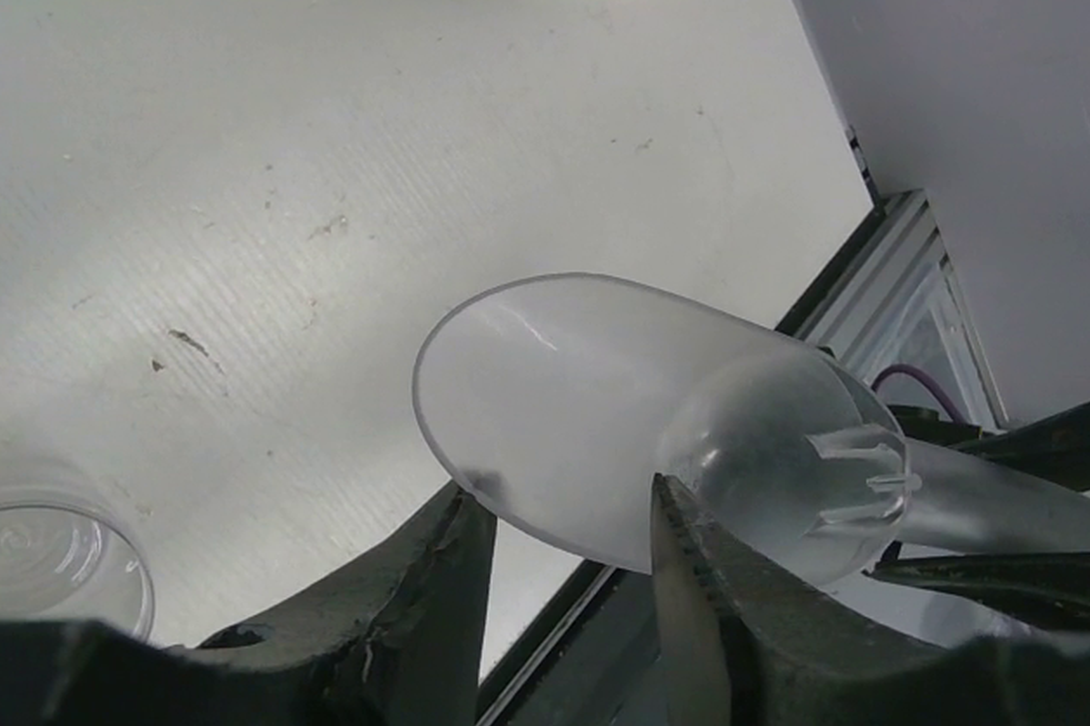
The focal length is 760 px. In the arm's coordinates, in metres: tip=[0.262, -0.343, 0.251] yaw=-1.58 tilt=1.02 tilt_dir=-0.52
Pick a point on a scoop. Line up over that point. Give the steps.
Scoop: at (595, 383)
Spot straight below the gripper: (552, 489)
Gap right in the image: about 0.007 m
Gap up in the image: about 0.021 m
Image right, in the arm's axes = (cos(yaw), sin(yaw)) = (cos(-1.58), sin(-1.58)) = (-0.009, -1.000)
Image up, in the arm's axes = (-sin(yaw), cos(yaw)) = (1.000, -0.009)
Move = gap right * image right + gap up * image up = 0.007 * (-0.009, -1.000) + 0.021 * (1.000, -0.009) = (0.021, -0.007) m
New position = tip + move = (0.262, -0.343) + (0.021, -0.007) = (0.283, -0.350) m
Length of the move = sqrt(0.021^2 + (-0.007)^2) = 0.022 m
Lined up before the move (within 0.02 m)? 0.022 >= 0.02, so no
